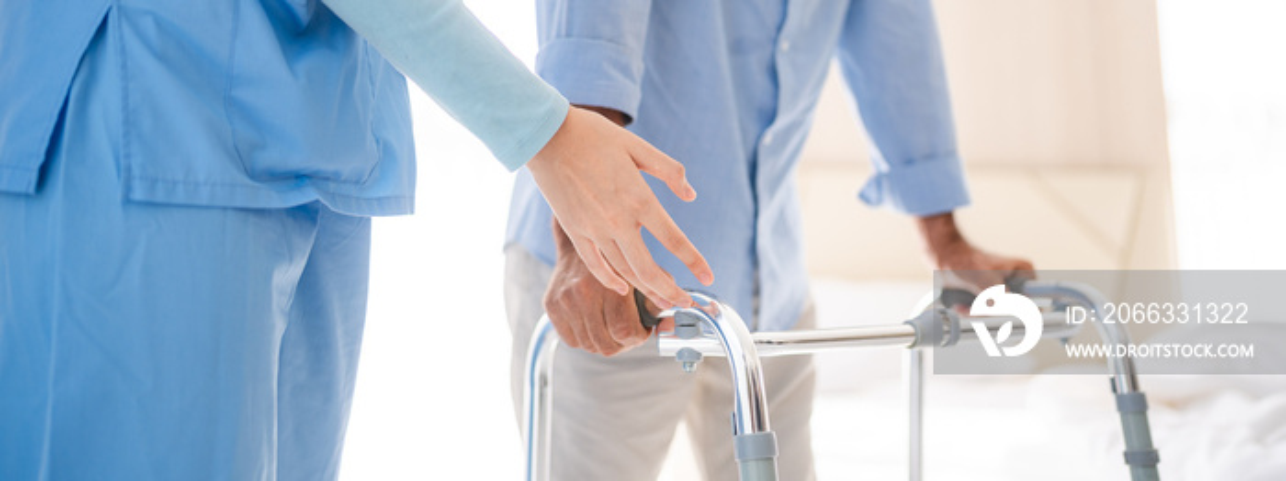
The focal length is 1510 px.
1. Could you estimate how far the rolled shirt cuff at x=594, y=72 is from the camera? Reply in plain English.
About 1.56 m.
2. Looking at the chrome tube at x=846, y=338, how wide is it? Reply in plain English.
The chrome tube at x=846, y=338: about 0.02 m.
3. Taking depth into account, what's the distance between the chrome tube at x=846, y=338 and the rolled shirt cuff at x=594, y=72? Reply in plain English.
Somewhere around 0.38 m.
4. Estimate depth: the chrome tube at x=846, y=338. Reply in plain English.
1.57 m, roughly.
